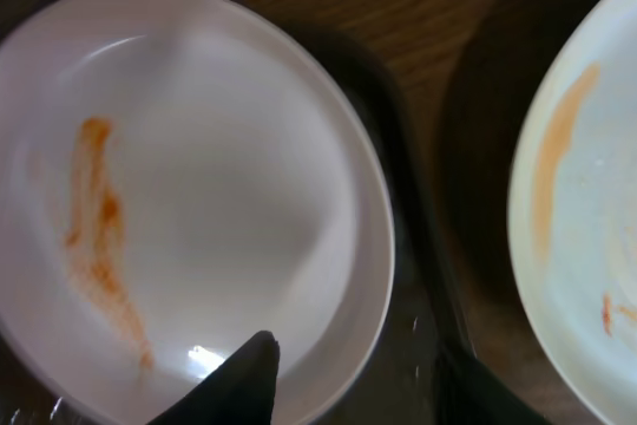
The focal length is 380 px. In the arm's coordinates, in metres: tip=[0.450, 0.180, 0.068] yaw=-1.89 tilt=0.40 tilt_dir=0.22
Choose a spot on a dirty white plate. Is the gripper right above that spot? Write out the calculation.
Dirty white plate: at (621, 193)
Spot straight below the gripper: (385, 283)
Error right in the picture ≈ 0.083 m
Error up in the picture ≈ 0.038 m
Picture right, in the arm's axes = (cos(yaw), sin(yaw)) = (cos(-1.89), sin(-1.89)) = (-0.314, -0.949)
Picture up, in the arm's axes = (-sin(yaw), cos(yaw)) = (0.949, -0.314)
Move = error right × picture right + error up × picture up = 0.083 × (-0.314, -0.949) + 0.038 × (0.949, -0.314) = (0.010, -0.091) m
New position = tip + move = (0.450, 0.180) + (0.010, -0.091) = (0.460, 0.089) m
Length of the move = √(0.010² + (-0.091)²) = 0.092 m
Lined up (within 0.02 m)? 0.092 ≥ 0.02, so no
